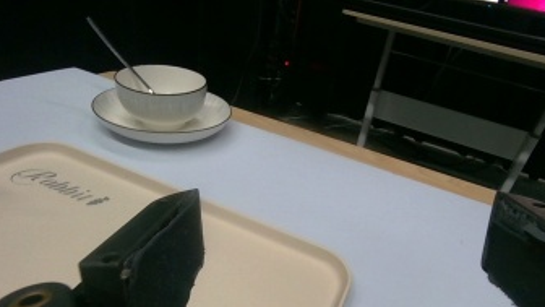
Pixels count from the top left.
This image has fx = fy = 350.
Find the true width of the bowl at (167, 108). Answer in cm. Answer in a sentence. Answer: The bowl at (167, 108) is roughly 10.2 cm across.
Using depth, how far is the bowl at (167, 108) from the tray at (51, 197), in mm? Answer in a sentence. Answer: The straight-line distance between the bowl at (167, 108) and the tray at (51, 197) is 164 mm.
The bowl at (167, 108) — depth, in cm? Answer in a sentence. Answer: The z-distance from the camera to the bowl at (167, 108) is 43.2 cm.
